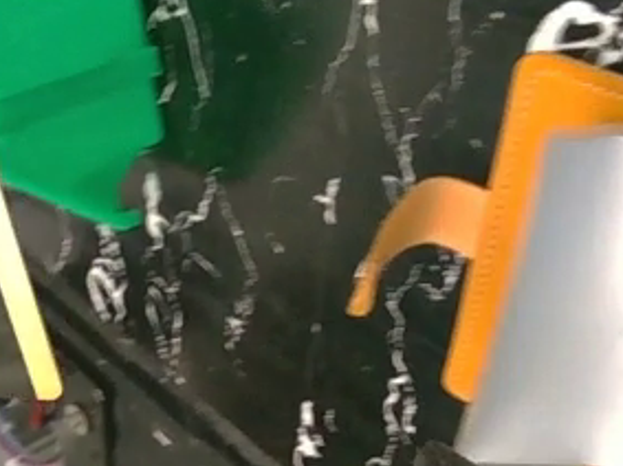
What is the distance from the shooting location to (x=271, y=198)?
0.329 meters

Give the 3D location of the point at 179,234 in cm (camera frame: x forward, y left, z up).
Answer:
(37.8, 5.3, -0.1)

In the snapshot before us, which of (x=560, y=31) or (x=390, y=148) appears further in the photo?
(x=390, y=148)

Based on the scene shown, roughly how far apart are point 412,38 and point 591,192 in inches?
3.10

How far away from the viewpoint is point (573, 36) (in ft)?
0.756

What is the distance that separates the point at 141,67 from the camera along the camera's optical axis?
33.9 centimetres

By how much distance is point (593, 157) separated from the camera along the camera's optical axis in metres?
0.203

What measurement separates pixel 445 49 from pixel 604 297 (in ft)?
0.259

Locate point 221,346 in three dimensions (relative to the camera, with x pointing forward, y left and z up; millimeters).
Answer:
(385, 37, -46)

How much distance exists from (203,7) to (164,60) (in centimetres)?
3.3

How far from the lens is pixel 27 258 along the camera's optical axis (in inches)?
19.45

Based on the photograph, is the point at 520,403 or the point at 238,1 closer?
the point at 520,403

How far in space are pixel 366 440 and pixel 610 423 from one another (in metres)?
0.118

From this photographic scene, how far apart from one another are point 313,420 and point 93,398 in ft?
0.605

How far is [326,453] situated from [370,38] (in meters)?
0.161

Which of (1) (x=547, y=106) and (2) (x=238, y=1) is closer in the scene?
(1) (x=547, y=106)

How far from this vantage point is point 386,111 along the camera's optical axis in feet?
0.913

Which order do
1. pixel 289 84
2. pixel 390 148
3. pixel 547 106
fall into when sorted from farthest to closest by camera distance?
pixel 289 84, pixel 390 148, pixel 547 106

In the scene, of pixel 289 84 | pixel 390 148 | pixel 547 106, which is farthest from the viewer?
pixel 289 84

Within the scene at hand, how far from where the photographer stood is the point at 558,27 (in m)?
0.232

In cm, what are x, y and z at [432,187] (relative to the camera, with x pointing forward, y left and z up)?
(27.4, -3.2, 1.2)

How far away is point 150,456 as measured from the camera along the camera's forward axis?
47.5cm

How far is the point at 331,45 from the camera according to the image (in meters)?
0.285
